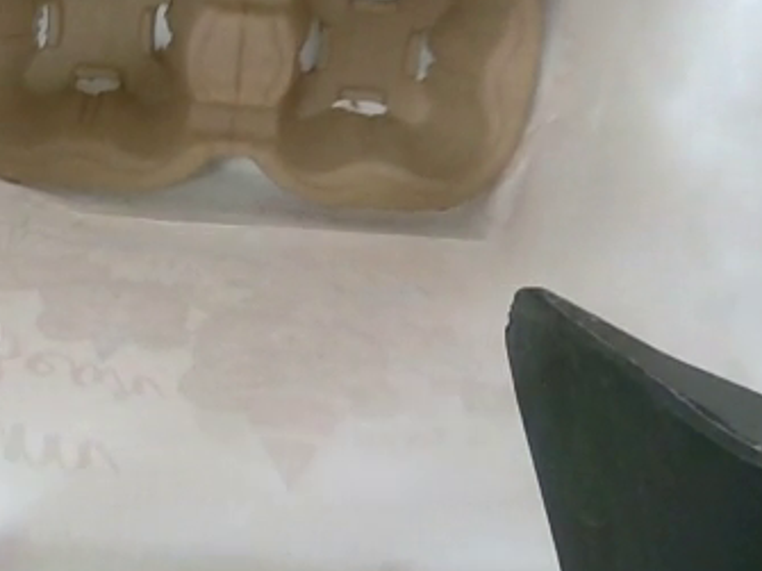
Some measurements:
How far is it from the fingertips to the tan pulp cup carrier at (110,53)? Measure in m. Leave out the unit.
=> 0.223
